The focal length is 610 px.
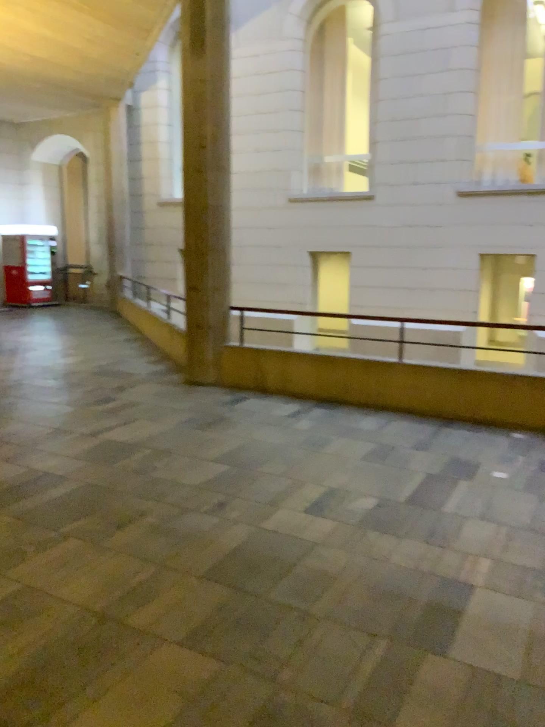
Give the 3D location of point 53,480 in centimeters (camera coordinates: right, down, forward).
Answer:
(-144, 82, 402)

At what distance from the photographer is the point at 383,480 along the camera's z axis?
13.7 ft

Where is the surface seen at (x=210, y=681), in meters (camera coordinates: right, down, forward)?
(-0.22, 1.18, 2.19)

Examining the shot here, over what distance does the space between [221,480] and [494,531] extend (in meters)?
1.74

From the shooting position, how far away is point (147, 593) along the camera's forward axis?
2.74 m

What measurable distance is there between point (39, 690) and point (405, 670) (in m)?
1.33

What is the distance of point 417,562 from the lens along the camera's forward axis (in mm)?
3068

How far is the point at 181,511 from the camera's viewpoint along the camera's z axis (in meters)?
3.60

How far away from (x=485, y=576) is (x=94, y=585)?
1861 millimetres

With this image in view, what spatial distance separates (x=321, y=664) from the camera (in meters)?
2.30

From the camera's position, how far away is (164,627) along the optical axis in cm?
250

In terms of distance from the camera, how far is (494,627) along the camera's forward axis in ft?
8.30

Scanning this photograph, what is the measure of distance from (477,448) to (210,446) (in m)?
2.14

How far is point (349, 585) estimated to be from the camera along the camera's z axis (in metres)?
2.85

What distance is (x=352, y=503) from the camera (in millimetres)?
3781

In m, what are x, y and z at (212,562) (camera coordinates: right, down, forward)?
(-0.29, 1.03, 3.03)
